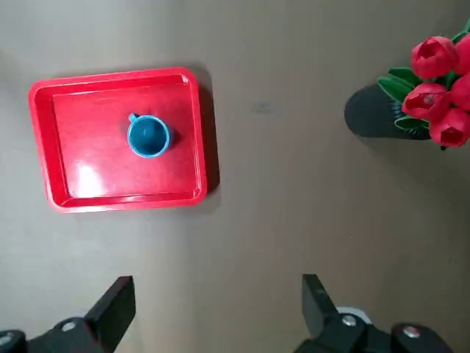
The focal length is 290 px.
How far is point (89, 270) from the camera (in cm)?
63.3
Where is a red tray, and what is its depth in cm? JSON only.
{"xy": [93, 172], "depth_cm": 59.5}
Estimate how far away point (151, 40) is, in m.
0.55
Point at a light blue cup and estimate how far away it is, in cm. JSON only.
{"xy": [147, 132], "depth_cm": 56.1}
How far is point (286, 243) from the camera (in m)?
0.60
